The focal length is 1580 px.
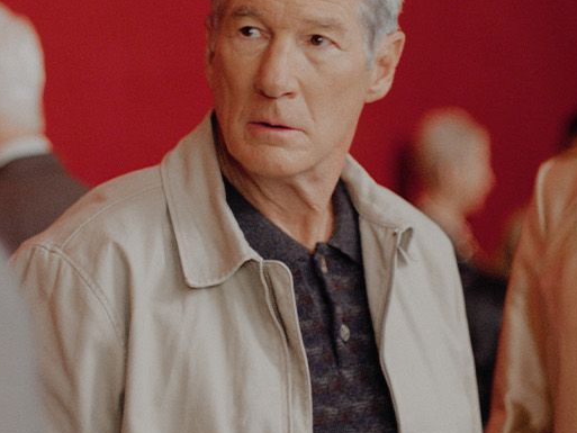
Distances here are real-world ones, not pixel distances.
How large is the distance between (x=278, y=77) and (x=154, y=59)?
2.46 metres

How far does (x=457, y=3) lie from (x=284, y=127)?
14.4 ft

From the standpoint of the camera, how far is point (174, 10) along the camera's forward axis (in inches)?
180

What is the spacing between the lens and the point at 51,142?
4.34 metres

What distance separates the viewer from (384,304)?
2.16 meters

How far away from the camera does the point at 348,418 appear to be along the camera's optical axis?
2.08 m

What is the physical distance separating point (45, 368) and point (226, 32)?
21.3 inches

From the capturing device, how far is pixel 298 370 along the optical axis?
2.03 metres

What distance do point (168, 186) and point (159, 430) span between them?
336 millimetres

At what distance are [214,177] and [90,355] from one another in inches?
12.7

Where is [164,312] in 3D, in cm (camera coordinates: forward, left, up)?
(199, 16, -12)

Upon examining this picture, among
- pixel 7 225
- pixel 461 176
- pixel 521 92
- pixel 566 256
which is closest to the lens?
pixel 566 256

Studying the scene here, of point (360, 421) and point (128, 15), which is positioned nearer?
point (360, 421)

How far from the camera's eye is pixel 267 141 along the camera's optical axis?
6.96ft

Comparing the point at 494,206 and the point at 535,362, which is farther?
the point at 494,206

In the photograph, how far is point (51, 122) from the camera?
4.29 meters

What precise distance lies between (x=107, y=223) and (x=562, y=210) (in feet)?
3.08

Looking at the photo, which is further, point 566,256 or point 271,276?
point 566,256

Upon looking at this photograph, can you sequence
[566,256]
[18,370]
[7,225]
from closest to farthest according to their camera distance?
[18,370] < [566,256] < [7,225]

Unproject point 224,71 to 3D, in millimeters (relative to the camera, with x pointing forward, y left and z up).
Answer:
(2160, 88, 199)

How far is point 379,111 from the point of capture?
5.81 m

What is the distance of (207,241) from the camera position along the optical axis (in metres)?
2.06

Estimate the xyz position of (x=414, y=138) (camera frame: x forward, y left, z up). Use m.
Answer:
(6.07, -0.48, 0.30)
